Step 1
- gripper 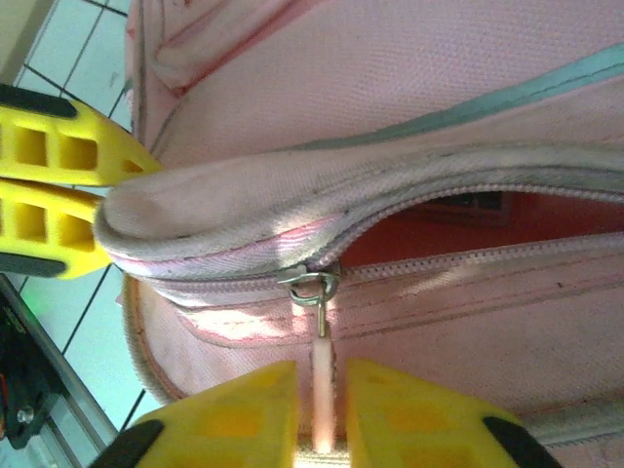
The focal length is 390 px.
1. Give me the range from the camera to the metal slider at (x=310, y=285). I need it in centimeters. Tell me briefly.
9.8 cm.
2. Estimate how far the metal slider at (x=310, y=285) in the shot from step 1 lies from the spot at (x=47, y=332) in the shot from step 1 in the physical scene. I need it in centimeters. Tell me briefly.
I get 36.6 cm.
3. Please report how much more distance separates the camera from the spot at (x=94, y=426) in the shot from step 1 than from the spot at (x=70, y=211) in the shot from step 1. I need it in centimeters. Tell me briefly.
I'd say 19.1 cm.
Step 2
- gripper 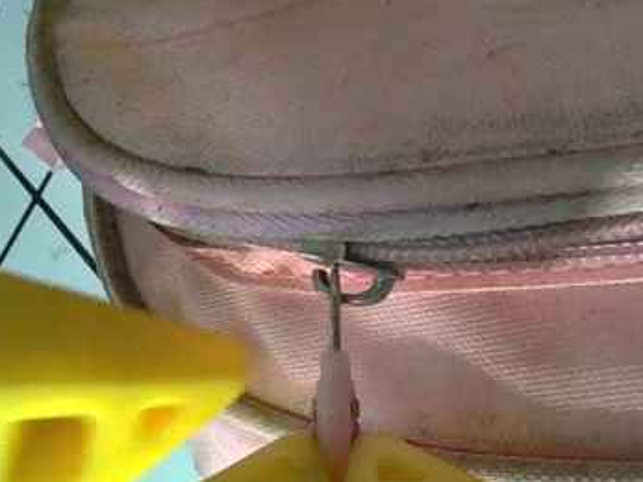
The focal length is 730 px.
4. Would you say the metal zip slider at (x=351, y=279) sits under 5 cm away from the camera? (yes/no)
No.
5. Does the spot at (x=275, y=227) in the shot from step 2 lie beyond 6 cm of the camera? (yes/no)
Yes.
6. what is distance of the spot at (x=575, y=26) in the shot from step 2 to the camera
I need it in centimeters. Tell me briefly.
Its depth is about 9.4 cm.
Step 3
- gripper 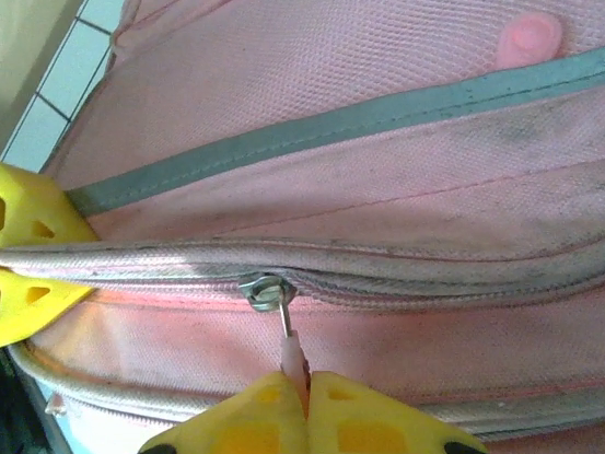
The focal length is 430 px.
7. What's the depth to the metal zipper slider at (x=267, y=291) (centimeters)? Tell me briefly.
The metal zipper slider at (x=267, y=291) sits about 10.4 cm away.
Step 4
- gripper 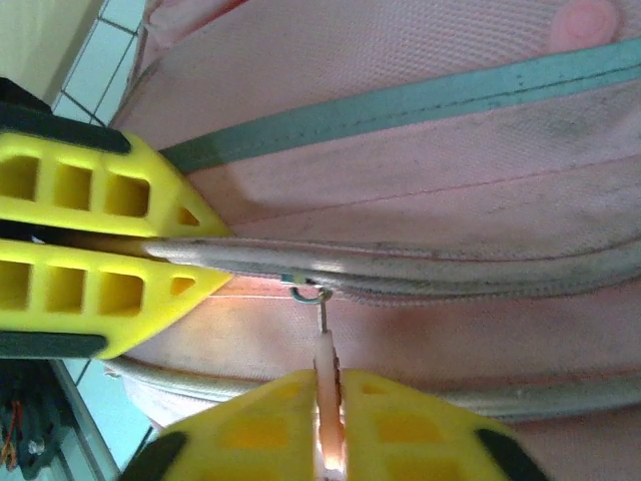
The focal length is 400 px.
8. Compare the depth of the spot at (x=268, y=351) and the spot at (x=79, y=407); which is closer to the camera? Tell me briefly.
The spot at (x=268, y=351) is closer.
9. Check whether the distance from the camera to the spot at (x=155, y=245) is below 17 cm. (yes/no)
Yes.
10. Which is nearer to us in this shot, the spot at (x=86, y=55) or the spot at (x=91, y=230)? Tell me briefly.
The spot at (x=91, y=230) is closer to the camera.
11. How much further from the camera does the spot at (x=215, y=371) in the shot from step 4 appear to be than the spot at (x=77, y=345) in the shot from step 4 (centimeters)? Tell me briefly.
2.4 cm, approximately.
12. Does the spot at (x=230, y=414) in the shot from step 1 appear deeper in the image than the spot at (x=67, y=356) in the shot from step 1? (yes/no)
No.
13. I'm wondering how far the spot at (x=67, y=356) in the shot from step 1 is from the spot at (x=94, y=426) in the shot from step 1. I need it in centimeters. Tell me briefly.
6.8 cm
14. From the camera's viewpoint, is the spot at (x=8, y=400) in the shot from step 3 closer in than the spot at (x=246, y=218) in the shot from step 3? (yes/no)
No.
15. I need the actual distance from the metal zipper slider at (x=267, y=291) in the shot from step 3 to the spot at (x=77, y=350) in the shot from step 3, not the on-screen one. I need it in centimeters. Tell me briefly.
Looks like 7.5 cm.
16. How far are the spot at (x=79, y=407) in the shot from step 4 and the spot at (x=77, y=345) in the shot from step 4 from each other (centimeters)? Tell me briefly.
About 30.5 cm, straight-line.
